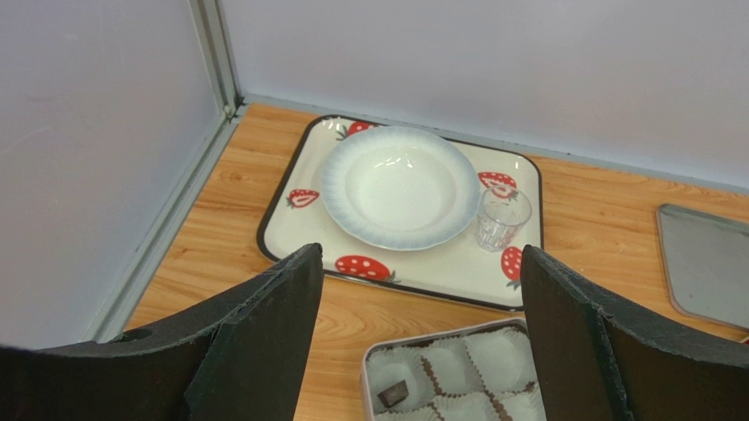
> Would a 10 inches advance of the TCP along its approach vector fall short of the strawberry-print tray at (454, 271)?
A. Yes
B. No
B
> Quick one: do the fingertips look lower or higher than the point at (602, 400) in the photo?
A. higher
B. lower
A
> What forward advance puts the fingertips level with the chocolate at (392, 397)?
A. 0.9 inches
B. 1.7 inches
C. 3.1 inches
B
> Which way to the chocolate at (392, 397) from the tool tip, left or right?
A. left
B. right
A
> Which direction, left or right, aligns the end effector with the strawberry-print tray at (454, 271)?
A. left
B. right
B
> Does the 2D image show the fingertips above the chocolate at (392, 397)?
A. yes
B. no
A
